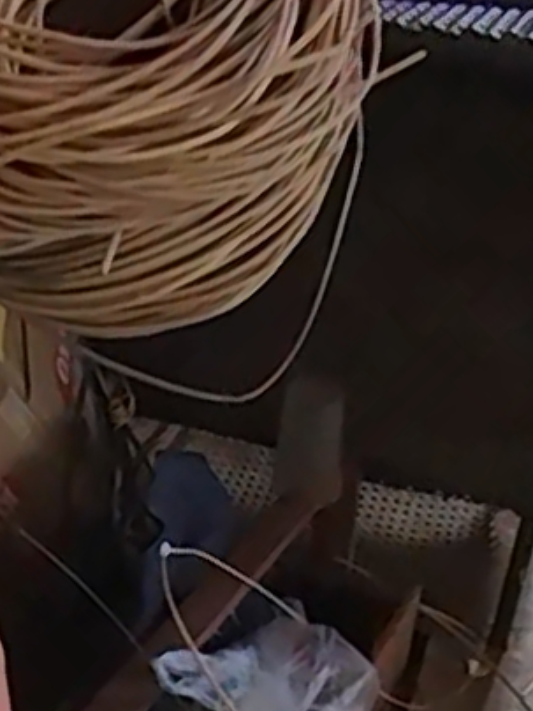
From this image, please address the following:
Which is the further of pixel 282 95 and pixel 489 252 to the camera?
pixel 489 252

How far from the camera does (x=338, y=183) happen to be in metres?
0.699

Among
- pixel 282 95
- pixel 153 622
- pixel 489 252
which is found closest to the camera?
pixel 282 95

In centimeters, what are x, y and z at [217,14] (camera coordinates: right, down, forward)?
(-2.7, -17.7, 57.6)

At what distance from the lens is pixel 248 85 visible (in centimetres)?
55.0

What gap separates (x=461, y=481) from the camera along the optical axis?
3.129ft

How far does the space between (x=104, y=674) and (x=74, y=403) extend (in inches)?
13.01

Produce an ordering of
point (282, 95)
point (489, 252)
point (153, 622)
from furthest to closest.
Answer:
point (489, 252)
point (153, 622)
point (282, 95)

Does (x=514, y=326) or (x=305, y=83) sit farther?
(x=514, y=326)

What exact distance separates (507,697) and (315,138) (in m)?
0.651

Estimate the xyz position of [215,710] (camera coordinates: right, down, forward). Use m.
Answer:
(-0.037, 0.262, 0.726)

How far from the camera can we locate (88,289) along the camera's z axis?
590 mm

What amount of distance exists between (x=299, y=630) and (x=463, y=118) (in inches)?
16.80

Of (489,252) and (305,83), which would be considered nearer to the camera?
(305,83)

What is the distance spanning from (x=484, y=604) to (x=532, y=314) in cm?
46.9

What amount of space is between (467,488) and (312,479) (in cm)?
15.0

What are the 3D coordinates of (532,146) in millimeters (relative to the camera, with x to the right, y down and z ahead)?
(193, -148, 788)

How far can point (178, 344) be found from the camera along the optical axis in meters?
0.879

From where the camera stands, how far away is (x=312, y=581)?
3.547ft

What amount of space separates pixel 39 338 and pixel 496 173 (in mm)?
414

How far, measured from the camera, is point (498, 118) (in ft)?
2.618

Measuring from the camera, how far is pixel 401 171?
0.862 meters

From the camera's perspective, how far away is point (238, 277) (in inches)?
24.39
